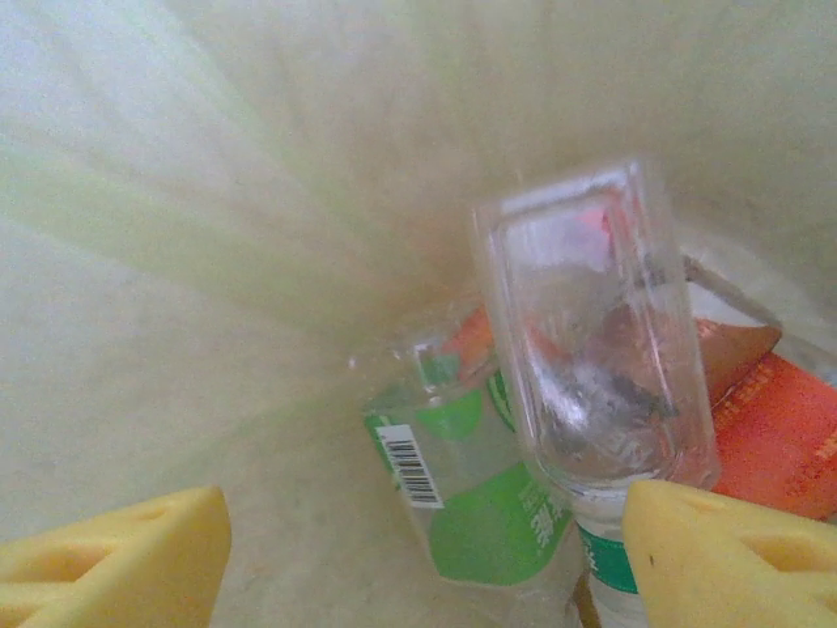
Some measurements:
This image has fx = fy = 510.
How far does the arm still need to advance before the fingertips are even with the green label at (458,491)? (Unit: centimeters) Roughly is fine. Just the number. 6
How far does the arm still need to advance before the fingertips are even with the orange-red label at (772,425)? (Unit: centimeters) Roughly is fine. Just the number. 8
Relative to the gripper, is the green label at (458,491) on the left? No.
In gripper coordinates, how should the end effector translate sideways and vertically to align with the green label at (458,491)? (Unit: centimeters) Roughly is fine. right 1, down 6
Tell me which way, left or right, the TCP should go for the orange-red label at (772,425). right
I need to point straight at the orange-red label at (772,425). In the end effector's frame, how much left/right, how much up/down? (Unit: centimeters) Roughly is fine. right 13, down 5
